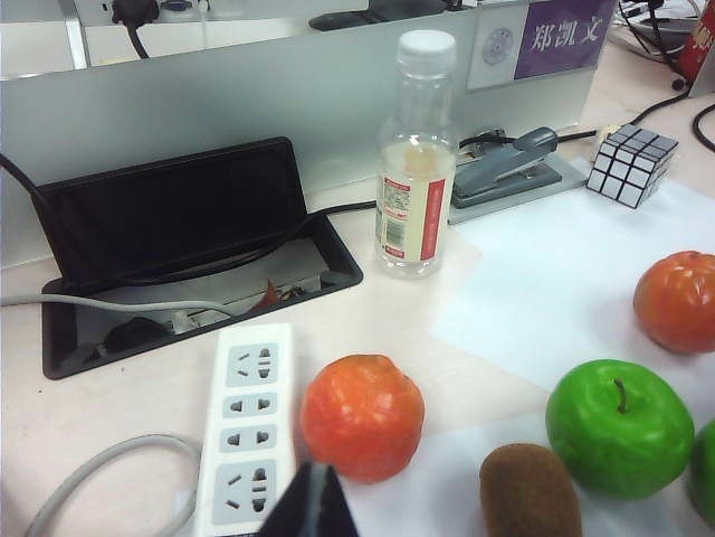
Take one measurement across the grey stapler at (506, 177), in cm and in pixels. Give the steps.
Real size ≈ 5.0 cm
Endpoints: (498, 149), (511, 194)
Size in the image = sqrt((511 - 498)^2 + (194 - 149)^2) = 47 px
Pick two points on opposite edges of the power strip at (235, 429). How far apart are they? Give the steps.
Real size ≈ 5.5 cm
Endpoints: (205, 426), (292, 437)
Size in the image = sqrt((292 - 205)^2 + (437 - 426)^2) = 88 px
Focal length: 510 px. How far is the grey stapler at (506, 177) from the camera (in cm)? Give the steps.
Depth = focal length * real size / size in the image = 510 * 5.0 / 47 = 54.3 cm
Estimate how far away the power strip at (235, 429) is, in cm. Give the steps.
Depth = focal length * real size / size in the image = 510 * 5.5 / 88 = 31.9 cm
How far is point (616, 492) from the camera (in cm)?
29.0
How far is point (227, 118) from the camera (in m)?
0.462
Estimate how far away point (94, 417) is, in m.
0.360
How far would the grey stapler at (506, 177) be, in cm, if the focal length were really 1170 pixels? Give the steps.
Depth = focal length * real size / size in the image = 1170 * 5.0 / 47 = 124.5 cm
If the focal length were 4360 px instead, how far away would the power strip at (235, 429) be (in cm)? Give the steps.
Depth = focal length * real size / size in the image = 4360 * 5.5 / 88 = 272.5 cm
